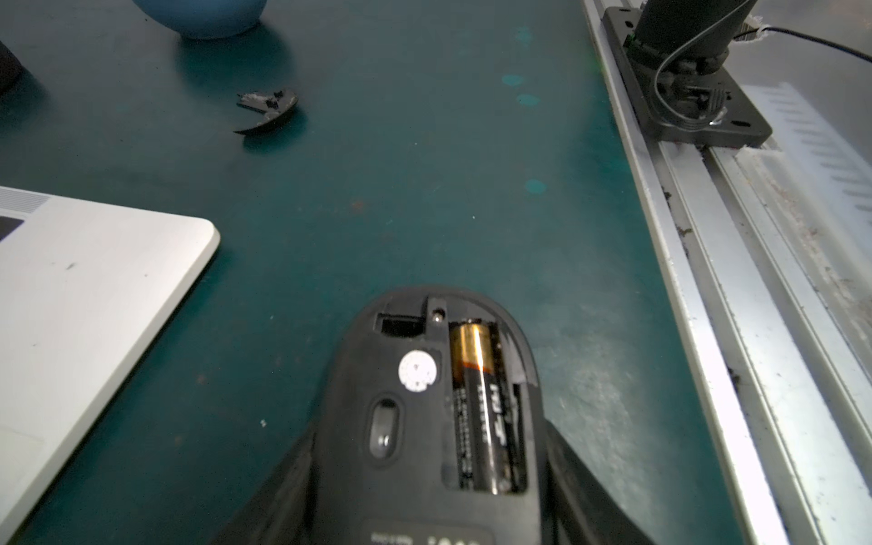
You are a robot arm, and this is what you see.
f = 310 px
Query: What left-right and up-down translation of the end effector aligns it with the silver laptop at 70,293, leaving depth alone?
A) left 141 mm, down 25 mm
B) right 141 mm, down 25 mm
C) left 141 mm, up 25 mm
D) right 141 mm, up 25 mm
Result: C
Query: If the gripper moves 60 mm in the direction it points, is it still short of the silver laptop at 70,293, or not?
A) No
B) Yes
Result: A
Query: fingertips to the loose black battery cover at 268,110, forward component along the approach axis only?
A) 302 mm
B) 163 mm
Result: B
Query: Where is the loose black battery cover at 268,110 left-right relative to the gripper fingers, and how far?
A) right 109 mm
B) left 109 mm
Result: B
Query: Up or down in the image to point at the loose black battery cover at 268,110?
A) down
B) up
Result: B
